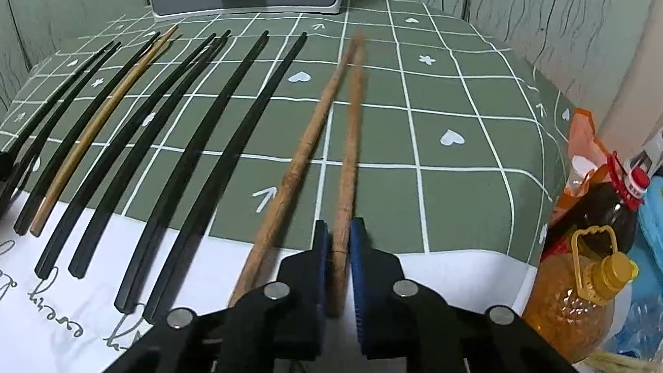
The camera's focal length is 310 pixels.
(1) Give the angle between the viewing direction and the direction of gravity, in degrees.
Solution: 39
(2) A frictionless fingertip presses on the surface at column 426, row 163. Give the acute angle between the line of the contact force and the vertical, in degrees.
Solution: 0
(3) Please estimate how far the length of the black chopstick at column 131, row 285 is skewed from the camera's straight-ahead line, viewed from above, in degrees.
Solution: 14
